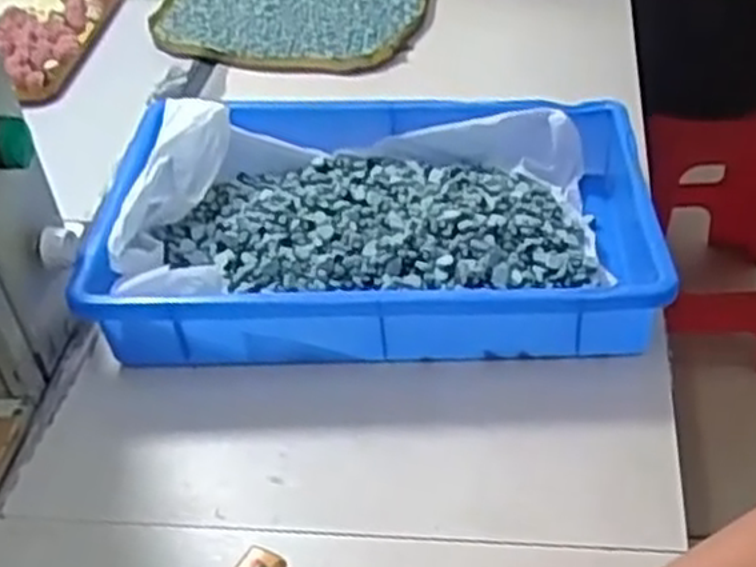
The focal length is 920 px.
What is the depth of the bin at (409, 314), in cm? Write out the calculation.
Edge pixels: (68, 287), (678, 276)
True size ≈ 42.5 cm
Size in the image = √((678 − 68)² + (287 − 276)²) = 610 px
Depth = focal length × true size ÷ size in the image = 920 × 42.5 ÷ 610 = 64.1 cm
